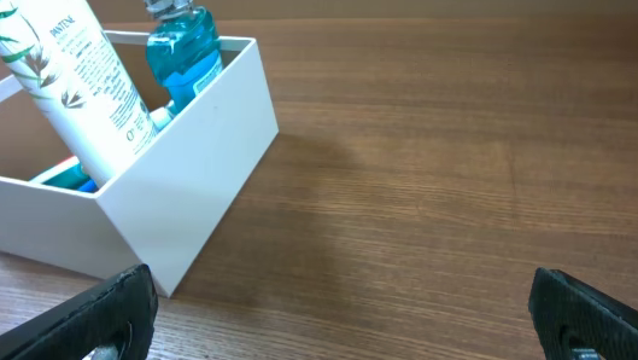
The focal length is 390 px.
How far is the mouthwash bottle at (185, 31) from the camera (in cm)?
29.2
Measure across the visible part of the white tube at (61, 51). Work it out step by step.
True size ≈ 5.0 cm
Edge pixels: (17, 77), (101, 29)
Apparent size = √((101 - 17)² + (77 - 29)²) = 97 px
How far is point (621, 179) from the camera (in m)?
0.316
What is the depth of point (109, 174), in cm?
22.5
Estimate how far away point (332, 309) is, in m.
0.252
